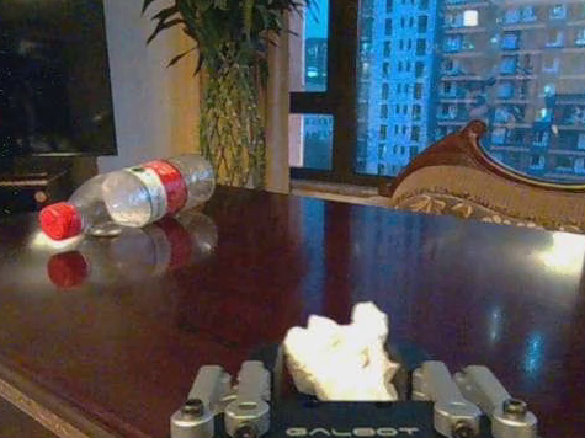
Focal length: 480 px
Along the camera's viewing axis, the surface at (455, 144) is 164 centimeters out.
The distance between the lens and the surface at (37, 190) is 205 centimeters.
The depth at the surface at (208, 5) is 183 centimeters.
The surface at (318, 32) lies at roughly 269 centimeters from the camera.
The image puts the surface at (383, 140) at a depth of 262 centimeters.
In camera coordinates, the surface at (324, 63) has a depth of 271 centimeters.
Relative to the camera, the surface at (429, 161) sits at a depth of 169 centimeters.
